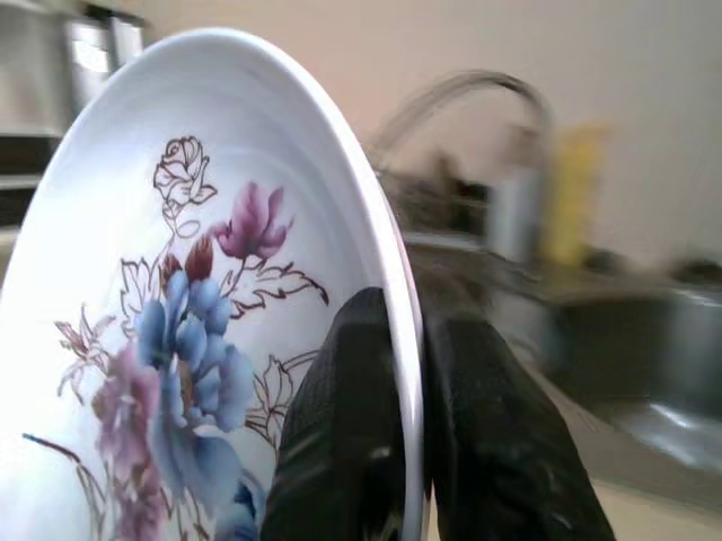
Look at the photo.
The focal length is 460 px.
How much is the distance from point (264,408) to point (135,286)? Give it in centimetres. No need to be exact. about 8 cm
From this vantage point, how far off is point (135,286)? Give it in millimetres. about 169 mm
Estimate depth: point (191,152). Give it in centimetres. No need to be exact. about 15 cm
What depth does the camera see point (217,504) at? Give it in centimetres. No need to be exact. about 12 cm
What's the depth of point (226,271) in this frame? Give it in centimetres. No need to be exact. about 14 cm
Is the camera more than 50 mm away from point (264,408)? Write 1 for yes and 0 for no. 1
